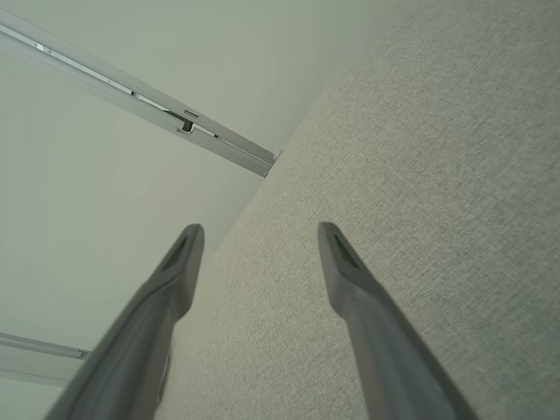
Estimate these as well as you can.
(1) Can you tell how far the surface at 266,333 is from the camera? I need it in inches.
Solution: 10.9 in
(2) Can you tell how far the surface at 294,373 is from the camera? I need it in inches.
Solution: 9.1 in
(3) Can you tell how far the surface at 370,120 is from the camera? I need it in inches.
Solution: 10.9 in
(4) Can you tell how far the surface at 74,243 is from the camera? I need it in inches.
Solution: 29.9 in
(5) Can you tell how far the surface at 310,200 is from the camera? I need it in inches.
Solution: 11.9 in
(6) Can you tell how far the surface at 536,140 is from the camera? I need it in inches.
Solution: 6.3 in
